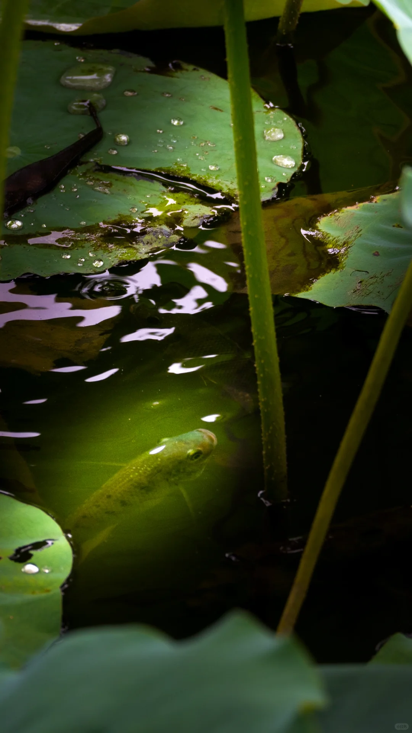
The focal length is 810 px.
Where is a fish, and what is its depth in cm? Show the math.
Pixel: (141, 485)
Endpoints: (72, 536), (213, 434)
Span in pixels = sqrt((213 - 72)^2 + (536 - 434)^2) = 174 px
Actual span: about 15.0 cm
Distance from the camera = focal length * actual span / span in pixels = 810 * 15.0 / 174 = 69.8 cm
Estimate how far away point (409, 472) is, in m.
0.707
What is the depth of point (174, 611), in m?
0.615
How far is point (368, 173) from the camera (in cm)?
100.7
